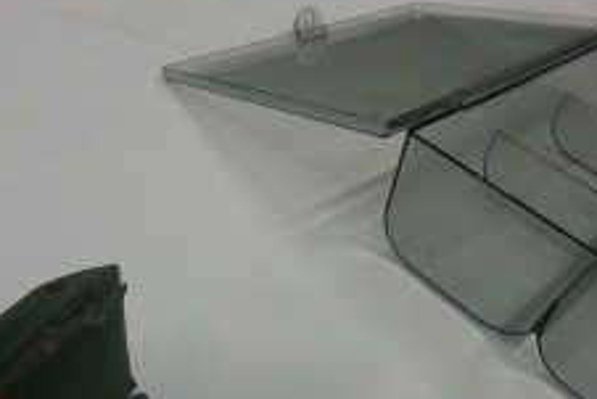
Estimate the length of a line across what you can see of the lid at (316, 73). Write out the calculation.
Real size ≈ 15.7 cm
Opposite edges: (170, 80), (556, 62)
Size in the image = √((556 - 170)² + (80 - 62)²) = 386 px
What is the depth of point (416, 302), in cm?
18.2
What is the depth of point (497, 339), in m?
0.177
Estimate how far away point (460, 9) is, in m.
0.367
